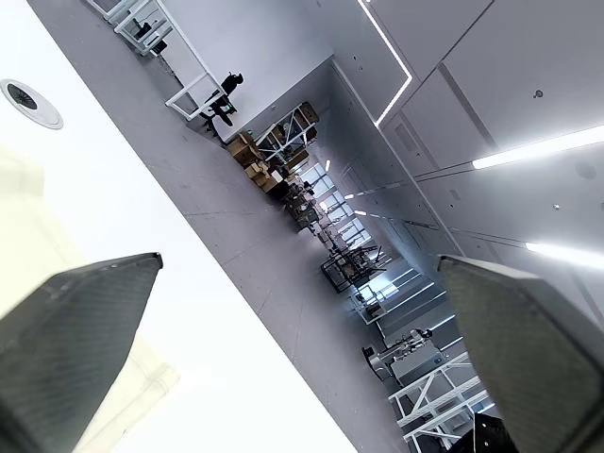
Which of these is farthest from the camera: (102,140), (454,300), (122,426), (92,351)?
(102,140)

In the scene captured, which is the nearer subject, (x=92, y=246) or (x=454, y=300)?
(x=454, y=300)

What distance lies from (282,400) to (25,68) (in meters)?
0.505

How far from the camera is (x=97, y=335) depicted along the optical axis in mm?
66

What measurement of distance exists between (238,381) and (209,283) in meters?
0.132

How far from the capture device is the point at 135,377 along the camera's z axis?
0.221 metres

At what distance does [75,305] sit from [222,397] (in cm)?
27.3

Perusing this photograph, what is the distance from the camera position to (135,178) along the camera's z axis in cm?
39.0

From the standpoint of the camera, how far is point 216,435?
256mm

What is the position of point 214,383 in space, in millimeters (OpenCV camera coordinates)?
(-88, 143, 291)

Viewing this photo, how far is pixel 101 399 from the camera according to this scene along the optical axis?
6.9 centimetres

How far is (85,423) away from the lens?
6.4 cm

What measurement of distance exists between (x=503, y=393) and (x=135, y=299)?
9.9 cm

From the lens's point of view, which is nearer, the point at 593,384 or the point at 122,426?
the point at 593,384

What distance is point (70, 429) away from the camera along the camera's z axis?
0.192ft

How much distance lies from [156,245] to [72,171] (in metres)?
0.111

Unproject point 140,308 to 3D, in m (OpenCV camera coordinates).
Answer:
(-0.049, 0.020, 0.087)

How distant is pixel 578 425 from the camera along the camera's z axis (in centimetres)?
4.7

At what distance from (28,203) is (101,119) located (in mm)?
230

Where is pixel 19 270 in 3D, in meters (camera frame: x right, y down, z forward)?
(-0.197, 0.019, 0.198)

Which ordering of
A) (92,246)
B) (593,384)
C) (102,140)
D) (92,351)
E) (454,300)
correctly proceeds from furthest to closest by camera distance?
(102,140), (92,246), (454,300), (92,351), (593,384)

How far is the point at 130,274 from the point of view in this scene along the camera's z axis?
8.0 centimetres

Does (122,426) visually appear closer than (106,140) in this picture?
Yes
